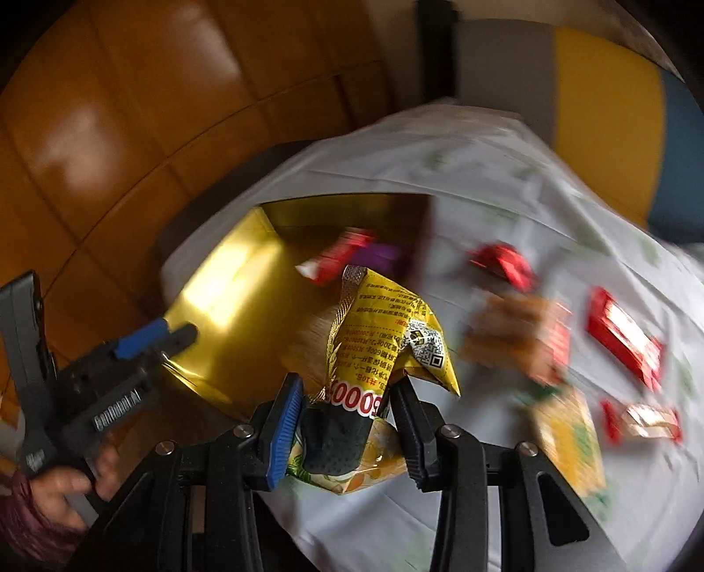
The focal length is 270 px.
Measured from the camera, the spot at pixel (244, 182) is 62.6 cm away.
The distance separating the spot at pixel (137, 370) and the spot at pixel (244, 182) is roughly 64.4 cm.
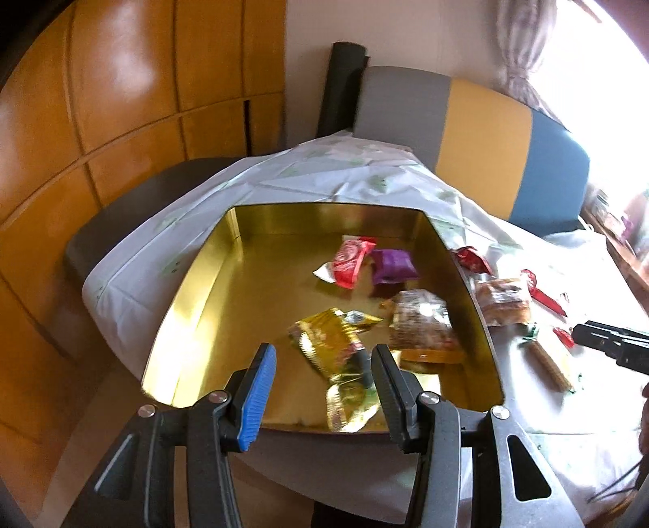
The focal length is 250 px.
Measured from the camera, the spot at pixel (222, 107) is 78.1 cm away.
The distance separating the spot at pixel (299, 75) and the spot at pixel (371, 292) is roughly 139.3 cm.
